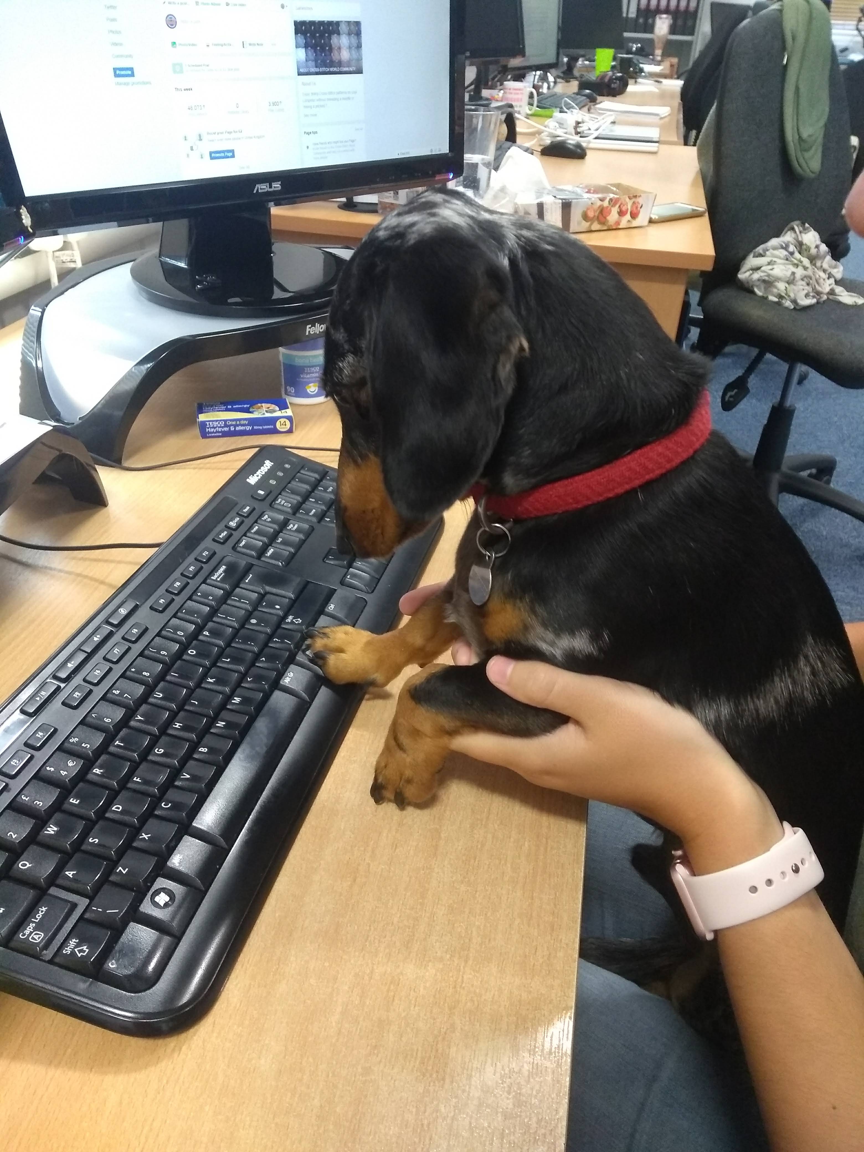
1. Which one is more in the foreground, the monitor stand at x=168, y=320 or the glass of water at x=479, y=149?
monitor stand
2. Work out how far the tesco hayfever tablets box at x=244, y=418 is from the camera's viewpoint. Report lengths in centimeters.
93.0
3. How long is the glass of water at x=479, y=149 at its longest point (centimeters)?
13.7
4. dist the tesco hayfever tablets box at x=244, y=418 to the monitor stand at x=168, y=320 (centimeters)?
12.8
